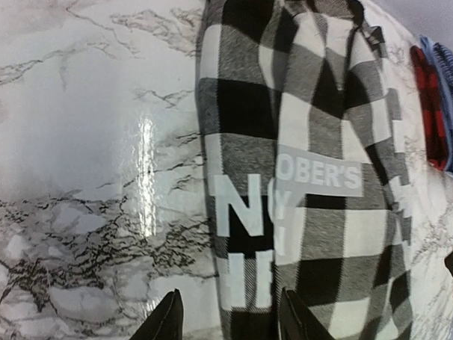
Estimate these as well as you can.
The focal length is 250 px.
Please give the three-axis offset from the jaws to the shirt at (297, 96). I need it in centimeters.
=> right: 4.3, then up: 6.7, then forward: 9.8
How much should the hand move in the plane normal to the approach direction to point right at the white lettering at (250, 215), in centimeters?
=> right: 1.0, then up: 0.9
